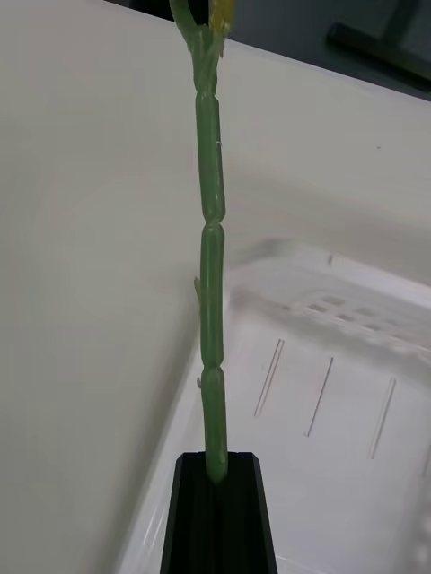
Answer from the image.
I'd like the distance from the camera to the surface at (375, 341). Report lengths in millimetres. 325 millimetres or so.
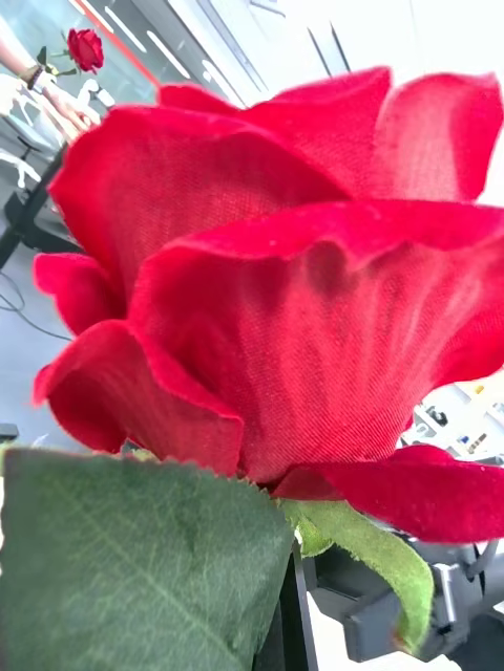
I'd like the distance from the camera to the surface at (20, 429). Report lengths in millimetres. 1623 millimetres or so.
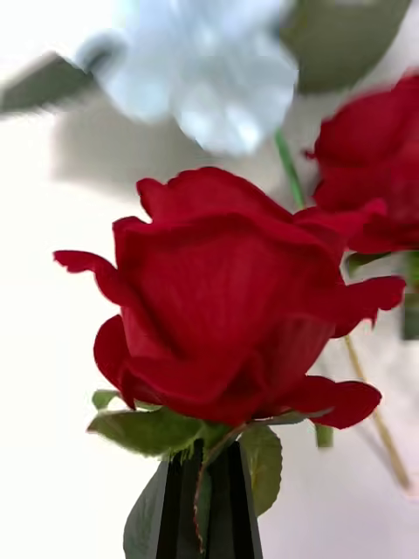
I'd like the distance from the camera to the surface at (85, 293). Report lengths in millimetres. 183 millimetres or so.
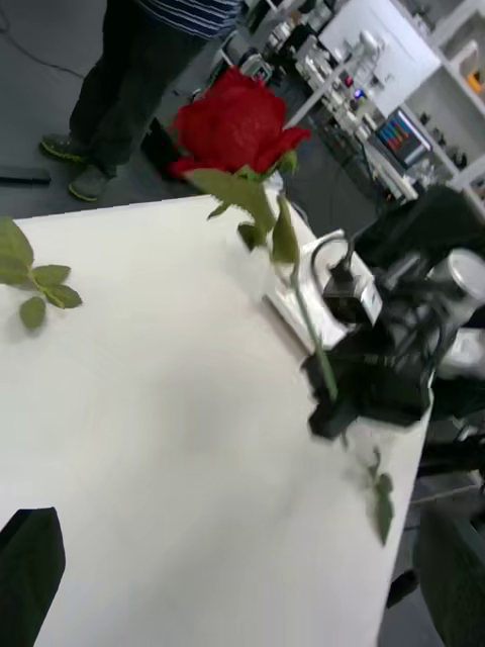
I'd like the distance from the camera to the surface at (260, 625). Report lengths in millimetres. 433 millimetres or so.
